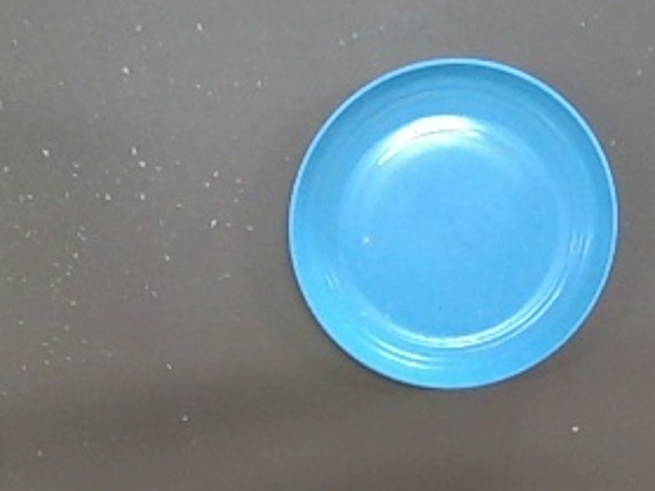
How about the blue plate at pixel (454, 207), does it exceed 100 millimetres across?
yes
